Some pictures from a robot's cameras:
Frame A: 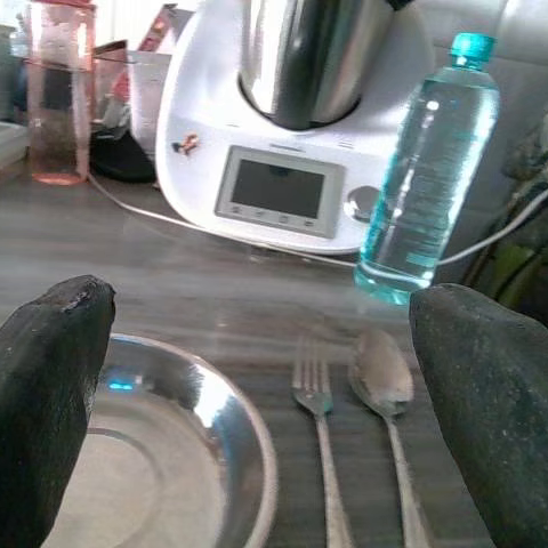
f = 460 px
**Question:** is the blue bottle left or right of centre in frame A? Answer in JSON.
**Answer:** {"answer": "right"}

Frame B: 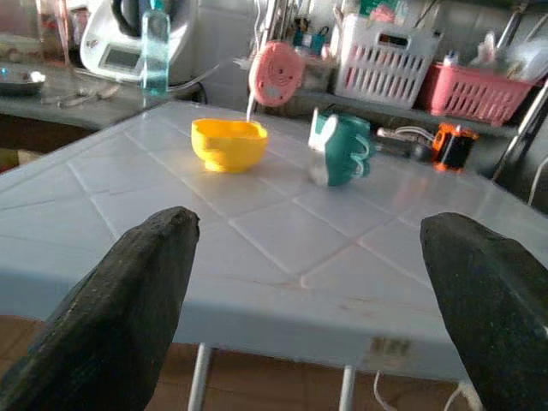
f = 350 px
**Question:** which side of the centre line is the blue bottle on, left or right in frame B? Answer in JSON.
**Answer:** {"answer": "left"}

